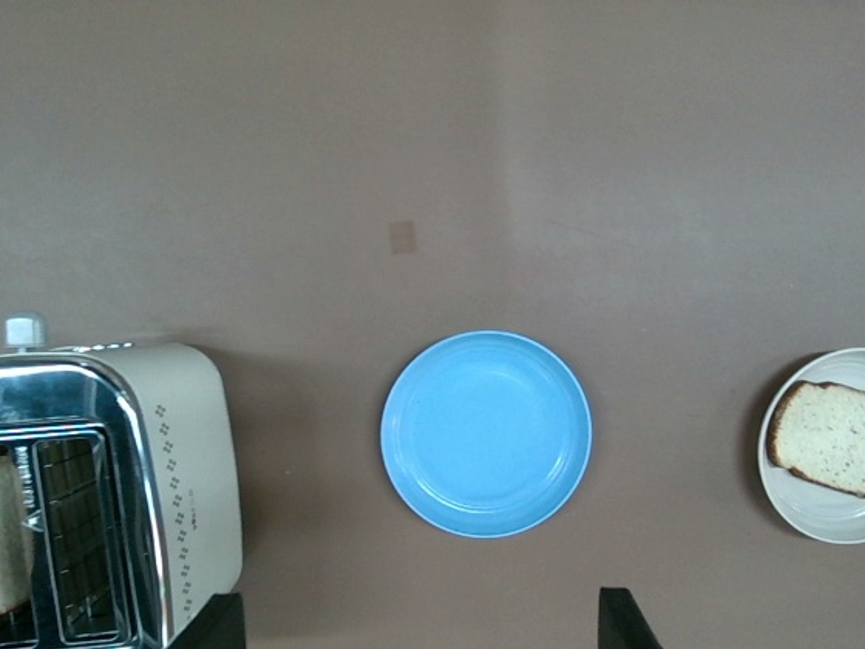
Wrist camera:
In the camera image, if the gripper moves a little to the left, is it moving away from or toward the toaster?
Toward
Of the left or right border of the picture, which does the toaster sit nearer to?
Left
